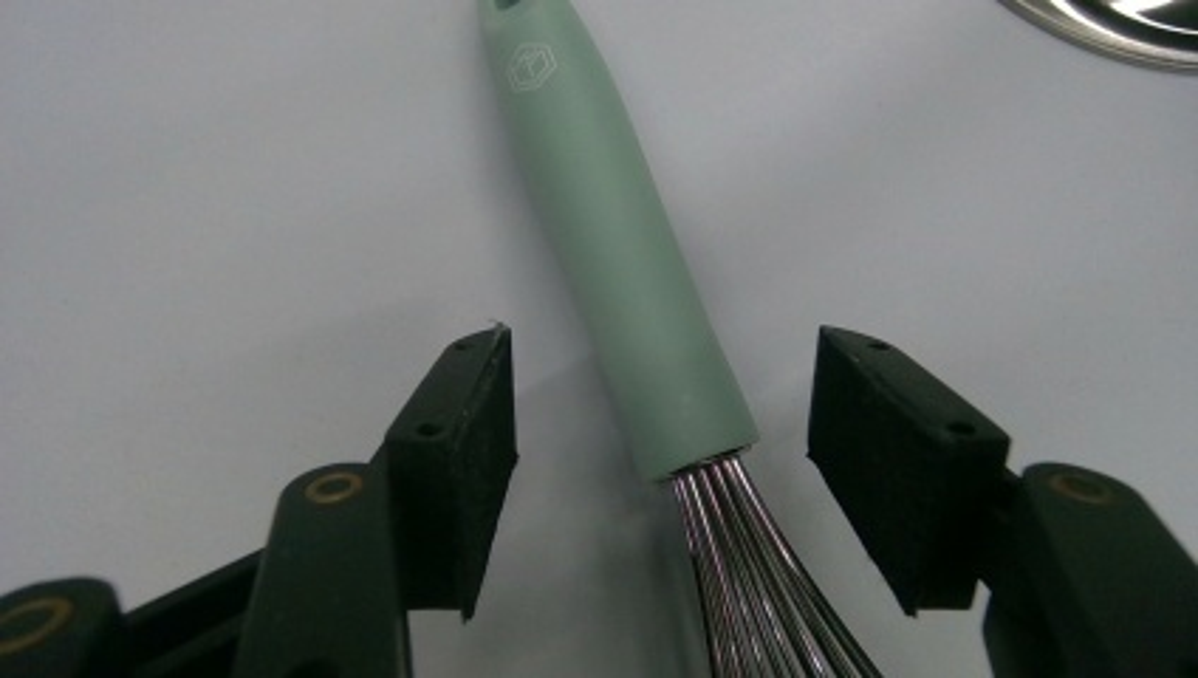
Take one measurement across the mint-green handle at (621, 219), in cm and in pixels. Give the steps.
Physical span ≈ 2.2 cm
Opposite edges: (554, 246), (659, 205)
Span in pixels = √((659 - 554)² + (246 - 205)²) = 113 px
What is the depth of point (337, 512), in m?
0.060
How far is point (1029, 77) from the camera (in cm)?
15.4
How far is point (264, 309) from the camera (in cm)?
13.5
